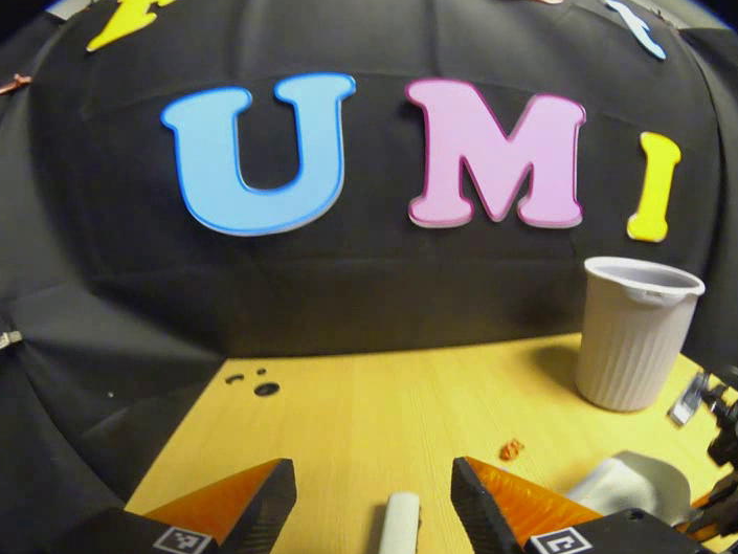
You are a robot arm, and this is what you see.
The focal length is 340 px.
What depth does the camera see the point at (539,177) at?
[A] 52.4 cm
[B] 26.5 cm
A
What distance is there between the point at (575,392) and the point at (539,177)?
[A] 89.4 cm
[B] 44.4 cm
B
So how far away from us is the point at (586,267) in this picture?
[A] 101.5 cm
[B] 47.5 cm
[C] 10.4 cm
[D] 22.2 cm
B
